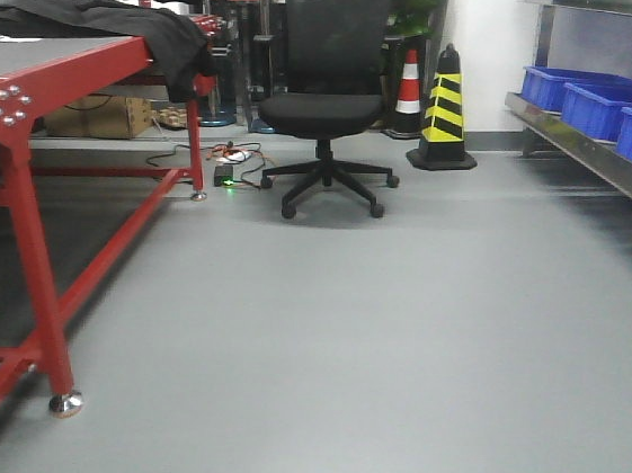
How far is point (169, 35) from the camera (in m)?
1.98
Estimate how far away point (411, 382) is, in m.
1.43
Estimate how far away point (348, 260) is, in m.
2.06
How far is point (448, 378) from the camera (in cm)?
141.7
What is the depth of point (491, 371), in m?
1.44
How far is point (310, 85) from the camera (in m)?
2.64
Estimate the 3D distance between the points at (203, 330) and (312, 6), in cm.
168.4
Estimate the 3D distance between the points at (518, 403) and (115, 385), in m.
1.01
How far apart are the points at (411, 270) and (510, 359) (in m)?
0.52
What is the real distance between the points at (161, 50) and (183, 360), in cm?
106.2
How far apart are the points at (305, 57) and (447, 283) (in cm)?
130.5
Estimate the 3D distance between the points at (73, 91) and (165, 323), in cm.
72.8
